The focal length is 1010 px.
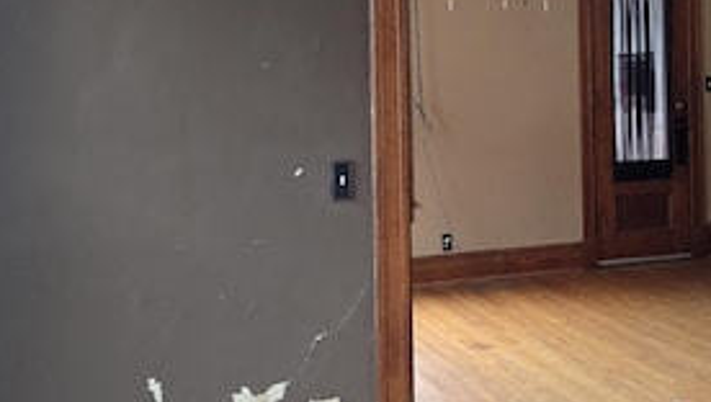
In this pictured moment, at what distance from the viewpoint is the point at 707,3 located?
760 centimetres

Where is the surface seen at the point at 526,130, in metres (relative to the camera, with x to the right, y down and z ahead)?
(1.25, -0.51, 7.26)

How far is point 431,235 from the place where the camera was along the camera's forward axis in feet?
23.5

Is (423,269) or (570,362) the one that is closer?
(570,362)

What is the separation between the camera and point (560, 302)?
6538mm

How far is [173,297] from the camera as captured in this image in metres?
2.94

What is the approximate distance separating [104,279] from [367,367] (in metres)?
0.80

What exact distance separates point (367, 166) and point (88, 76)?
2.71 ft

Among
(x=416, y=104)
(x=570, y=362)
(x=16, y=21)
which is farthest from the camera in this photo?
(x=416, y=104)

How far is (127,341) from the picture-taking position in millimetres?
2918

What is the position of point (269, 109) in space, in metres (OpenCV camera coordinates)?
(-0.25, -0.27, 2.95)

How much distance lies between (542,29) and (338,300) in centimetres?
467

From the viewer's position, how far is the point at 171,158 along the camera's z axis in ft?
9.53

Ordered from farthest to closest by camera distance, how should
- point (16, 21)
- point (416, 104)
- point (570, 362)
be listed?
point (416, 104), point (570, 362), point (16, 21)

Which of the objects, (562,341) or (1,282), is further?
(562,341)

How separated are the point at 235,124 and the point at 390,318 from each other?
734 mm

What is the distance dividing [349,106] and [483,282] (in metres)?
4.37

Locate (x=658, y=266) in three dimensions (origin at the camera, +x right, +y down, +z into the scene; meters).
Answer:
(2.27, 0.49, 7.51)

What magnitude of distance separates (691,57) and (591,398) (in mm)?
3858

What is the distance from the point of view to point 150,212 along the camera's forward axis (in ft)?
9.53

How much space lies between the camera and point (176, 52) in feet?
9.43

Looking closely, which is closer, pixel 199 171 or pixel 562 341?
pixel 199 171

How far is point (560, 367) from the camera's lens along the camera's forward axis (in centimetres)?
516
